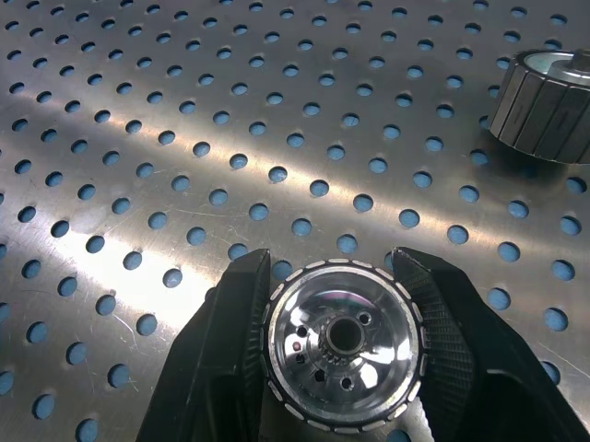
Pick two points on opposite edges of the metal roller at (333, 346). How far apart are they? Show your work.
Actual span: about 3.5 cm
Edge pixels: (265, 346), (422, 346)
Apparent span = 422 - 265 = 157 px
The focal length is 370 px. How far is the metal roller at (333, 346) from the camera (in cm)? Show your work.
Depth = focal length * actual span / apparent span = 370 * 3.5 / 157 = 8.2 cm
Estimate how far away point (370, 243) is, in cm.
11.9
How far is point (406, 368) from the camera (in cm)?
7.7
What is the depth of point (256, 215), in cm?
12.6
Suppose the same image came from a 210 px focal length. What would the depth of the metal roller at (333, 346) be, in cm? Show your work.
Depth = focal length * actual span / apparent span = 210 * 3.5 / 157 = 4.7 cm
